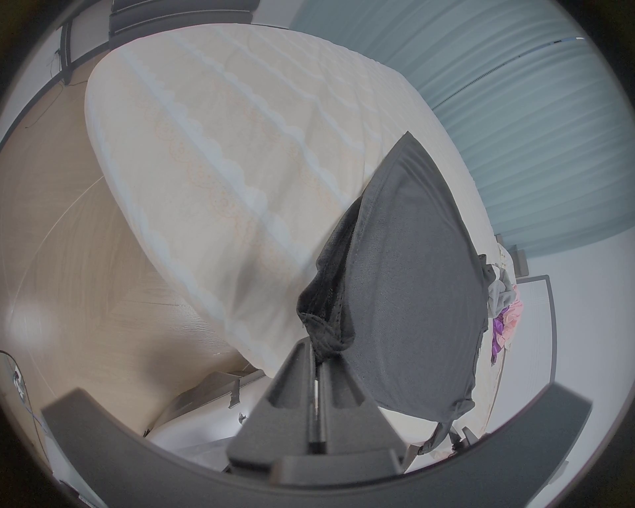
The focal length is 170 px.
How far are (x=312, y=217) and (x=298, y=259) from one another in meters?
0.040

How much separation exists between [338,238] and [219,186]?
103 millimetres

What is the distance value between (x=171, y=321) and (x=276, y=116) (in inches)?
21.60

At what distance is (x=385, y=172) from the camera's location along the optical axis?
20.8cm

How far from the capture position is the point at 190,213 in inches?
3.97

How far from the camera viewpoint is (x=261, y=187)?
126 mm

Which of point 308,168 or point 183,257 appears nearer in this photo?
point 183,257

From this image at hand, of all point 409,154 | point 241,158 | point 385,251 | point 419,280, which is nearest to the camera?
point 241,158

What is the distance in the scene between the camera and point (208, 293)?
0.105m

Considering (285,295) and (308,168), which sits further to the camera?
(308,168)

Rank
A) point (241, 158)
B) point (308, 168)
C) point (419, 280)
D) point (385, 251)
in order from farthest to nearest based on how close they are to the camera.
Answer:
point (419, 280) > point (385, 251) > point (308, 168) > point (241, 158)

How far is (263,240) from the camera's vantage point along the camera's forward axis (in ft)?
0.400

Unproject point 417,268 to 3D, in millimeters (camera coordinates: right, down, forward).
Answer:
(134, 19, 208)

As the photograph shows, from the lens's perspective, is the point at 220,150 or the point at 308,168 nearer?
the point at 220,150

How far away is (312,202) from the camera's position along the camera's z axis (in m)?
0.148

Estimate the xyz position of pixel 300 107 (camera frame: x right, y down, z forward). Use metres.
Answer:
(-0.019, -0.174, 0.165)

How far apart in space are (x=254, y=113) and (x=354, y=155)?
0.403ft

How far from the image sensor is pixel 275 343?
0.116m

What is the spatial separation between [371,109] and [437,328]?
15.71 inches

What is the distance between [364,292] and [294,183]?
0.115m

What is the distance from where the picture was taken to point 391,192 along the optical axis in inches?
7.88

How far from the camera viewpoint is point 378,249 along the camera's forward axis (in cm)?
17.0

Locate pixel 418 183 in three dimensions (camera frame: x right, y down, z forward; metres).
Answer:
(0.176, -0.122, 0.259)
